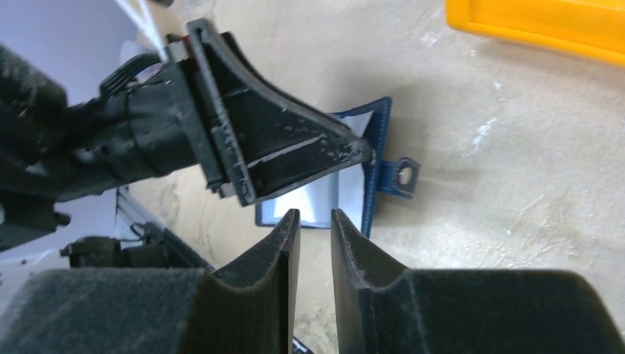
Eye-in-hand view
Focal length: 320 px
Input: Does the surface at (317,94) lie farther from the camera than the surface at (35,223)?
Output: Yes
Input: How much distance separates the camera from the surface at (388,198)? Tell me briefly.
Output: The surface at (388,198) is at a depth of 9.9 in.
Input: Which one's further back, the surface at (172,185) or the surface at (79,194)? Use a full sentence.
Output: From the camera's viewpoint, the farther of the surface at (172,185) and the surface at (79,194) is the surface at (172,185).
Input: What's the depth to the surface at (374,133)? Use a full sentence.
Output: The picture puts the surface at (374,133) at a depth of 8.9 in.
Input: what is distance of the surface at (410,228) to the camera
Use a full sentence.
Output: The picture puts the surface at (410,228) at a depth of 9.4 in.
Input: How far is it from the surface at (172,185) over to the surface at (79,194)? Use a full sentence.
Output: In the real scene, the surface at (172,185) and the surface at (79,194) are separated by 13.3 in, point to point.
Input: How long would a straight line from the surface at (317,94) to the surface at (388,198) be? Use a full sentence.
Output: The segment joining the surface at (317,94) and the surface at (388,198) has a length of 4.7 in.
